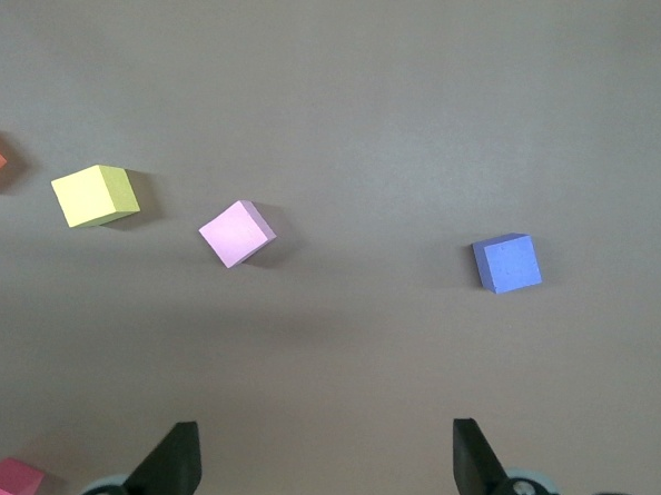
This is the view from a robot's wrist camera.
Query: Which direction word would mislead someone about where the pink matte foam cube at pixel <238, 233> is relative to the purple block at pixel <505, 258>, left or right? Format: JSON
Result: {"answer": "right"}
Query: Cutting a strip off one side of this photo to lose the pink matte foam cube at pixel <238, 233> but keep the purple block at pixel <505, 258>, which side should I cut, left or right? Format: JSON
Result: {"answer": "left"}
